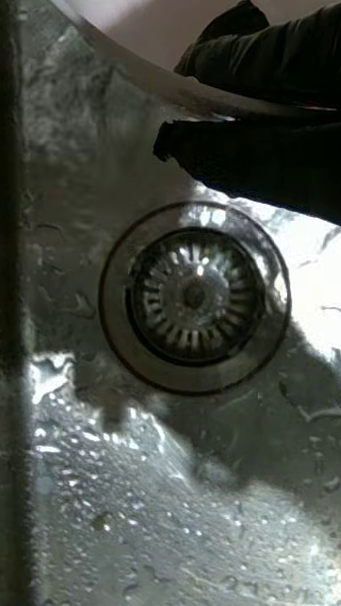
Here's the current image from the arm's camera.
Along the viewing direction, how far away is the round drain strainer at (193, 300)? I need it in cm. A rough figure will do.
41 centimetres
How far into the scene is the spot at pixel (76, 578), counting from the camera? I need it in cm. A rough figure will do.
40 centimetres
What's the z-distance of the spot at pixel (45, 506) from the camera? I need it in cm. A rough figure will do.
40 centimetres
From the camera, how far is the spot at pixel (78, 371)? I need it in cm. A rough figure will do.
40 centimetres
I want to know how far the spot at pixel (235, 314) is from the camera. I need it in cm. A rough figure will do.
41 centimetres
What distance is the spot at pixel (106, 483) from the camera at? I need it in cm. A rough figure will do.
40 centimetres
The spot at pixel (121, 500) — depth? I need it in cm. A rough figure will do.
40 centimetres
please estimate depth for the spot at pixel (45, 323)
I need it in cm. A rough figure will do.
40 centimetres
